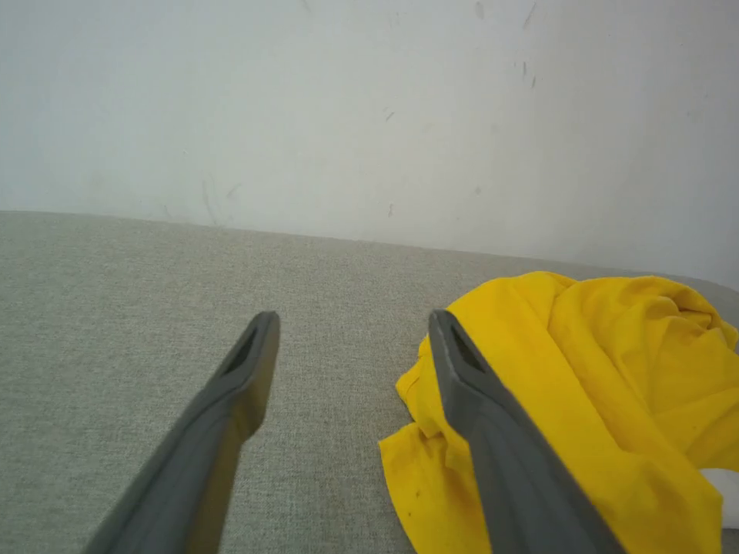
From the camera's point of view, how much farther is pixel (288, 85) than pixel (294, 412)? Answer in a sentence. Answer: That's about 0.250 m.
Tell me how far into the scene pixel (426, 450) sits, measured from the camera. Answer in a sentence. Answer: Pixel (426, 450) sits about 0.184 m away.
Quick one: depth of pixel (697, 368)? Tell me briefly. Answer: Roughly 0.239 m.
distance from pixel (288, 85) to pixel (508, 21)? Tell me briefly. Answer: Best guess: 0.277 m.
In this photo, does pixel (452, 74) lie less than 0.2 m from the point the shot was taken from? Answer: No.
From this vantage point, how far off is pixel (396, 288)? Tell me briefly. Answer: Approximately 0.340 m.
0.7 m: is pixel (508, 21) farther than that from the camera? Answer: No.
